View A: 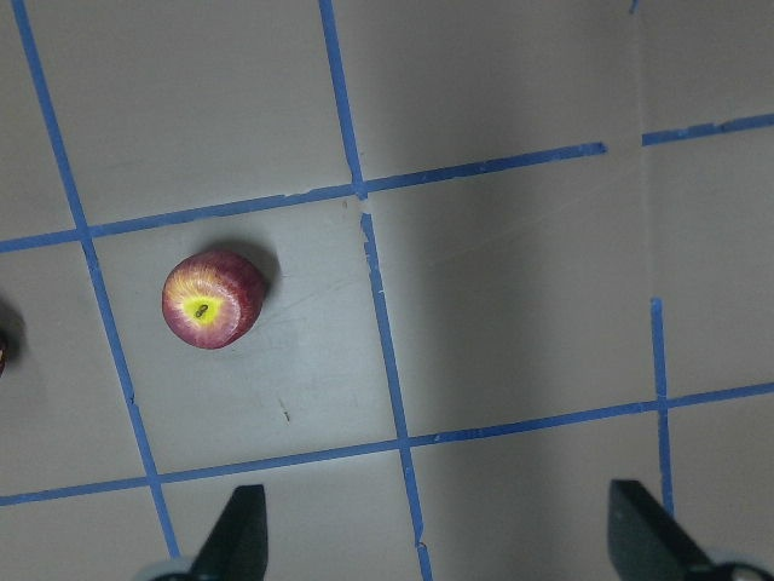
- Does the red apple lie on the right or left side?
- Left
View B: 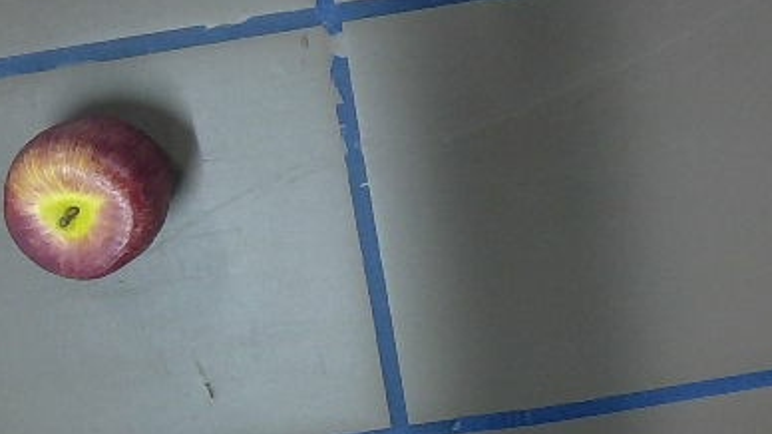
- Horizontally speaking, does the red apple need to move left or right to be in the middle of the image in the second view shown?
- Right
